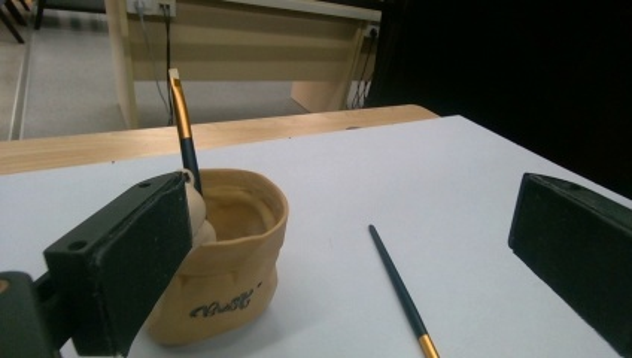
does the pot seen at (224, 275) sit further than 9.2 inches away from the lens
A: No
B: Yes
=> A
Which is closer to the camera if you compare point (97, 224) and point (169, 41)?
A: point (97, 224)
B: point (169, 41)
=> A
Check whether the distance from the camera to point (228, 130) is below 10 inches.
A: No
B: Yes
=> A
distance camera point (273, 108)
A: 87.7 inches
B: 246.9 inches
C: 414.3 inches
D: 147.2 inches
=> A
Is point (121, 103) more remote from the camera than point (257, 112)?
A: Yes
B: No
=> B
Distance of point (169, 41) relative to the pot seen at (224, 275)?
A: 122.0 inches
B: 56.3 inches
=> B
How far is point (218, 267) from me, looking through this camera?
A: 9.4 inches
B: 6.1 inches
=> B
